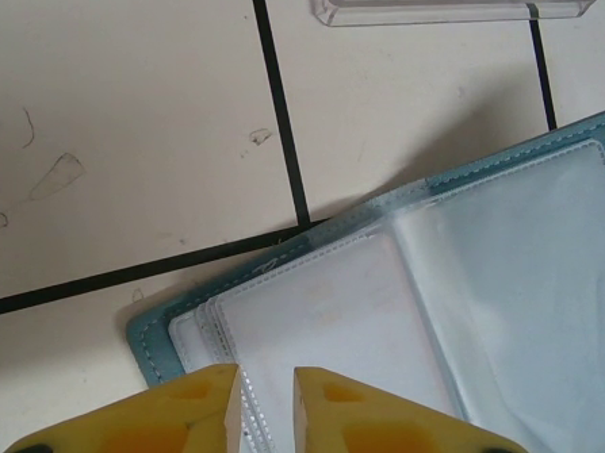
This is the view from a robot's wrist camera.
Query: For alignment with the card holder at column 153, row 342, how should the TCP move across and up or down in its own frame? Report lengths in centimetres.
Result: 3.0 centimetres to the left, 2.6 centimetres down
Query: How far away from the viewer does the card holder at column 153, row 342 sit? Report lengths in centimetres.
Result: 14.2 centimetres
